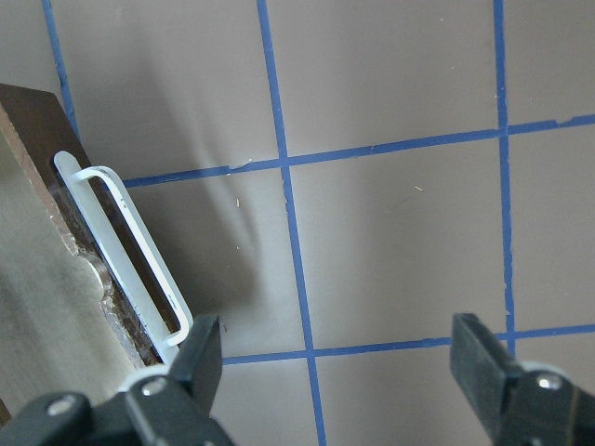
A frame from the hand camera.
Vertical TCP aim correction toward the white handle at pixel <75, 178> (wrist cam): up
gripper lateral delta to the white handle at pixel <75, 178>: left by 8 in
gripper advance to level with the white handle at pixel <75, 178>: 8 in
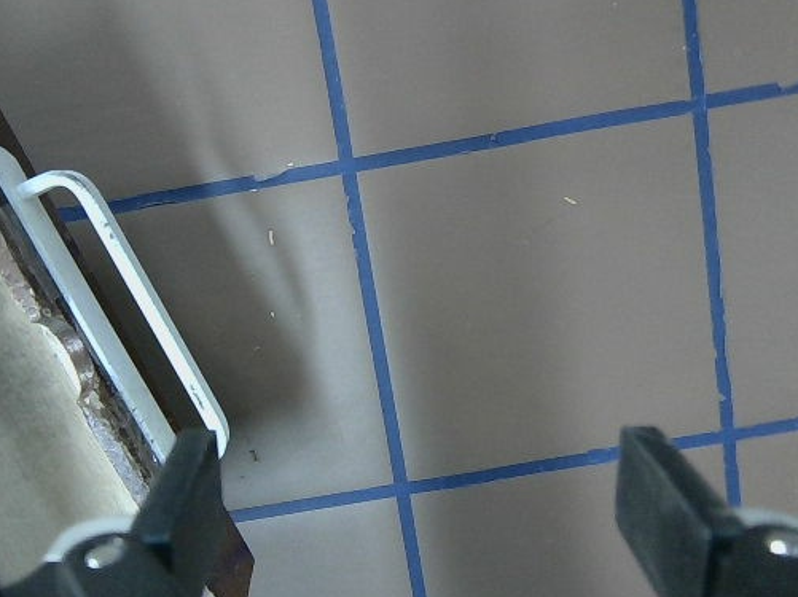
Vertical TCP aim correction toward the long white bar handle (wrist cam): up
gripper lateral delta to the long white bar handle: left by 7 in
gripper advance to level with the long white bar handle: 8 in
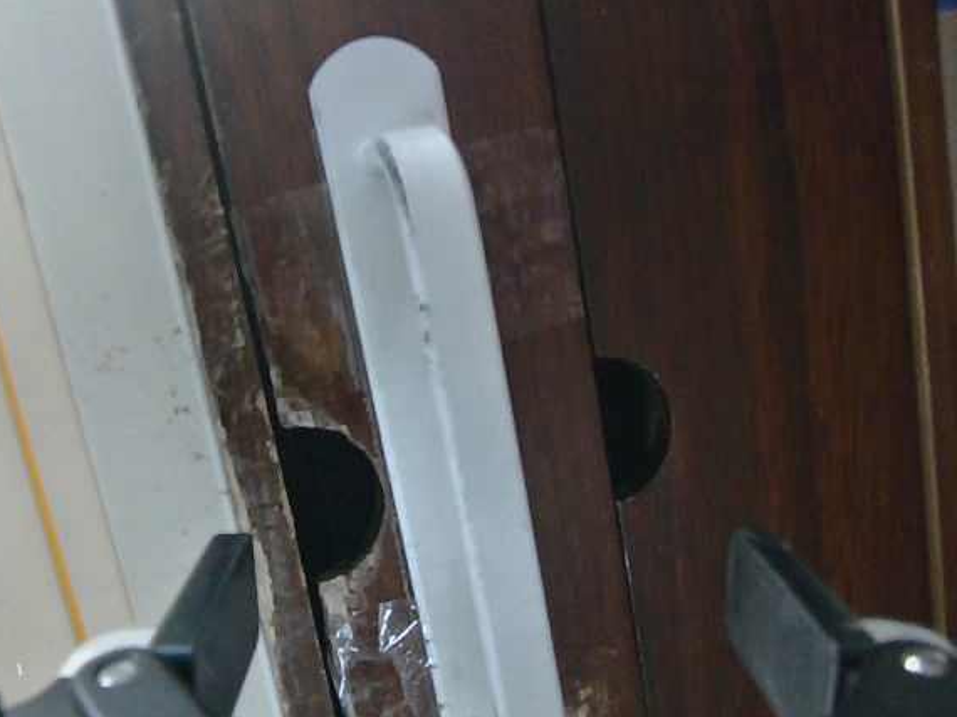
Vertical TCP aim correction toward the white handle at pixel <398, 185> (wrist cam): up
